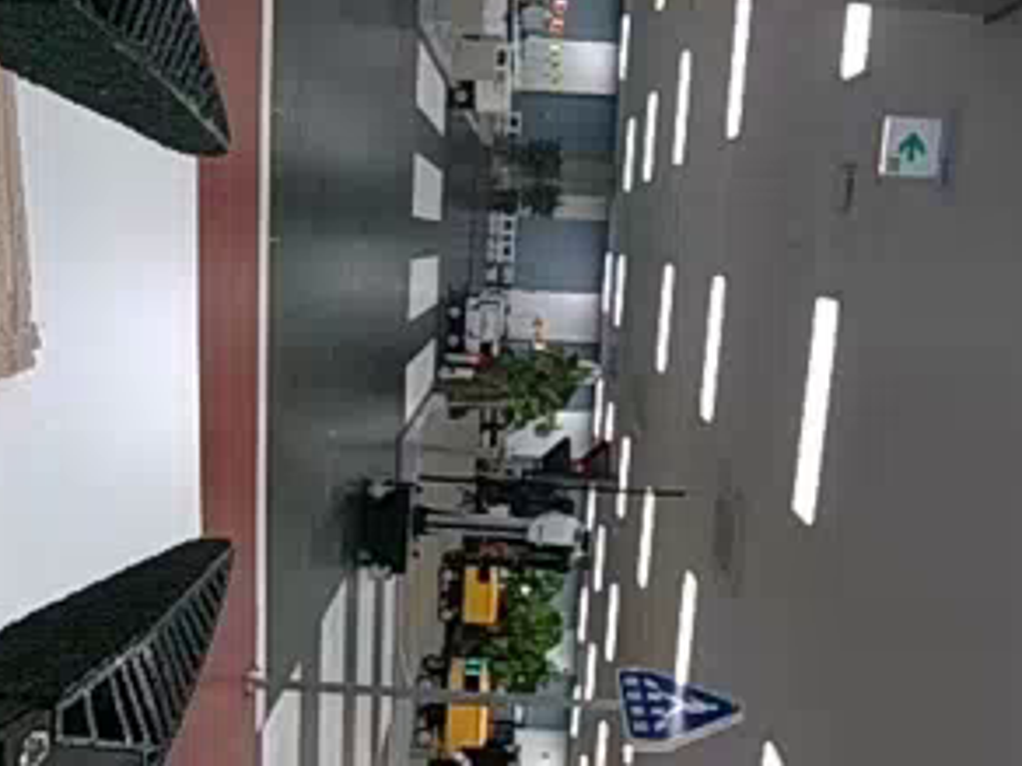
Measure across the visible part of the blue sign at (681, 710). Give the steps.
Actual size: about 48.2 cm
Edges: (621, 710), (740, 710)
Size in the image = 740 - 621 = 119 px
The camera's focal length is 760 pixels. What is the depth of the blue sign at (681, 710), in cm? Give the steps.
Depth = focal length * actual size / size in the image = 760 * 48.2 / 119 = 307.8 cm
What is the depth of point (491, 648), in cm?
955.3
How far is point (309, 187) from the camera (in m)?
3.646
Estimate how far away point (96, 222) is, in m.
0.455
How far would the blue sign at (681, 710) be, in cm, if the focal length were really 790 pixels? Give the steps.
Depth = focal length * actual size / size in the image = 790 * 48.2 / 119 = 320.0 cm
